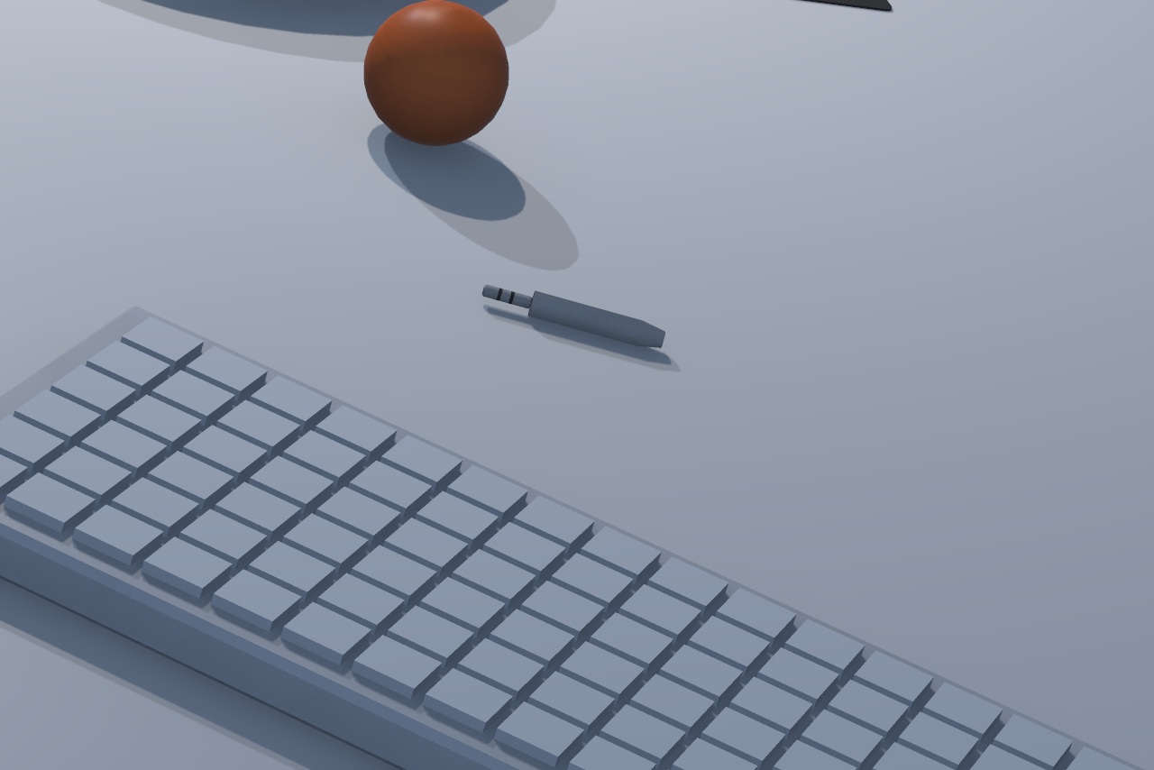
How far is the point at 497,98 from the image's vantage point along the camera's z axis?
1.45 m

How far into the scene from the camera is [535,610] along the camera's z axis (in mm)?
1203

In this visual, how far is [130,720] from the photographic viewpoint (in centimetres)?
114.2

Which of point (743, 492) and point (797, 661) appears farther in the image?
point (743, 492)

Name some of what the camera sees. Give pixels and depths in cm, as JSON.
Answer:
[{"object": "keyboard", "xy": [433, 589], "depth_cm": 120.5}, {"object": "plug", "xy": [581, 316], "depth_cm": 137.8}]

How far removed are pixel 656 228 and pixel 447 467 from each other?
21.9 cm

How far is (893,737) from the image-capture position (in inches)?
47.36

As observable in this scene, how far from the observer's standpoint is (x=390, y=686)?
115.8 cm

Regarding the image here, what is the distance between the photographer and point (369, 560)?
1.20 metres

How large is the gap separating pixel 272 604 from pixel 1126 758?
231 mm

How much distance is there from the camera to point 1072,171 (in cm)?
157.9

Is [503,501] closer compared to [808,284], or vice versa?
[503,501]

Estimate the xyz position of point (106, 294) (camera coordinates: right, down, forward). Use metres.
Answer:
(-0.126, -0.024, 1.324)

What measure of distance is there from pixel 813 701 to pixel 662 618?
0.04 metres

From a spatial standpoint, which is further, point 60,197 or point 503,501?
point 60,197

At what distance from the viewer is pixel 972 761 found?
1203 millimetres

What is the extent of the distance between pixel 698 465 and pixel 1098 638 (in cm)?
11.7

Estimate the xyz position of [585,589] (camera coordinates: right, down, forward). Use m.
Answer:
(0.002, 0.050, 1.219)
